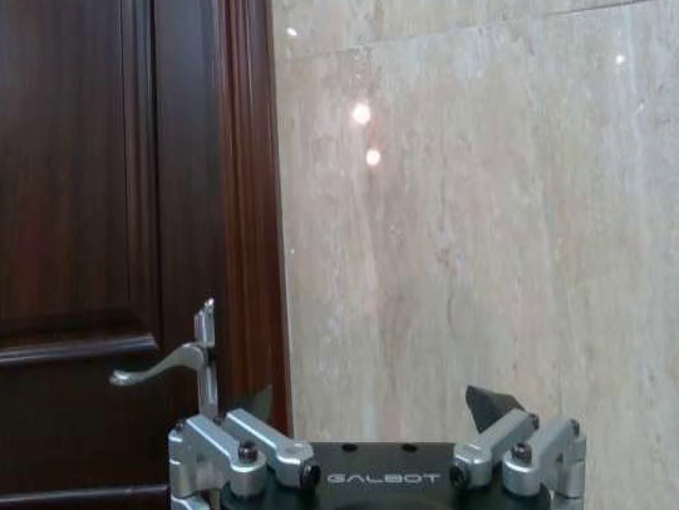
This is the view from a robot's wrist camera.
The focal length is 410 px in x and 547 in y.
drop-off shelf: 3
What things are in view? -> A door, a door handle, a wall and a robot gripper
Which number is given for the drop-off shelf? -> The drop-off shelf is number 3.
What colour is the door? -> The door is dark reddish brown.
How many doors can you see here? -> One door
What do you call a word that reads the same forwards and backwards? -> A word that reads the same both ways is called a palindrome.
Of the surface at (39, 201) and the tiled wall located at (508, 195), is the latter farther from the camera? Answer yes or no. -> no
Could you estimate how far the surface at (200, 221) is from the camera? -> 49.2cm
